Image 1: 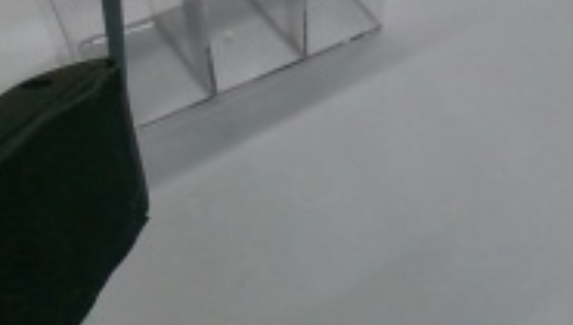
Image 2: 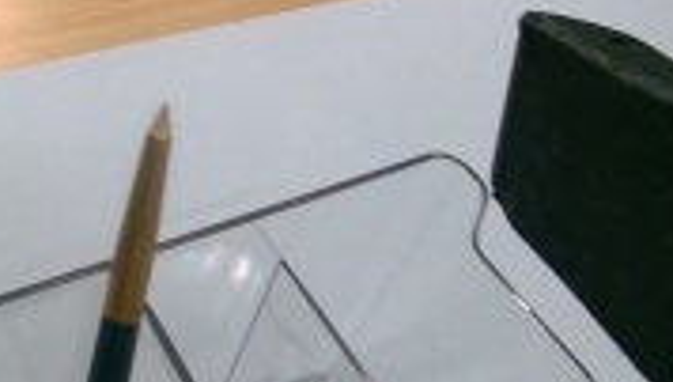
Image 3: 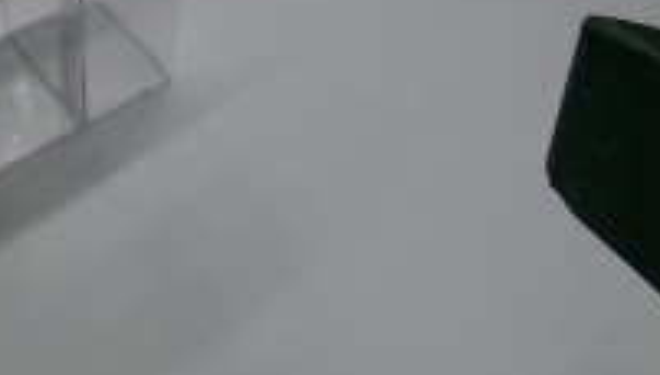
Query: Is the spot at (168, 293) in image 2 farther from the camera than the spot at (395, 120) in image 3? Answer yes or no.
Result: no
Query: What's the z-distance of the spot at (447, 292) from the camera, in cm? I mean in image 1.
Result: 21.8
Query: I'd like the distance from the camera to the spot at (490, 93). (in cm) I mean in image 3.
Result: 30.8
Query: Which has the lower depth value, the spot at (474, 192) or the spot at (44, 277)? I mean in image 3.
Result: spot at (44, 277)
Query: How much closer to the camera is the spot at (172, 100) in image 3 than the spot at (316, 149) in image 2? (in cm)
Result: 7.1
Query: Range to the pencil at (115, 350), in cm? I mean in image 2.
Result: 14.7
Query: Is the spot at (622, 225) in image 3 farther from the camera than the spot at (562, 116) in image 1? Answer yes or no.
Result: no
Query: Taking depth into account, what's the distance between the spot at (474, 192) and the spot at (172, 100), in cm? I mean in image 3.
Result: 11.6
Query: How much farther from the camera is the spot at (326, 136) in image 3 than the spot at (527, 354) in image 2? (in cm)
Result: 7.9
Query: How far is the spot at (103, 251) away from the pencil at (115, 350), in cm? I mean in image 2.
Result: 12.8
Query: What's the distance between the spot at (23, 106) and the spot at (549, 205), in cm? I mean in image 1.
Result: 20.2
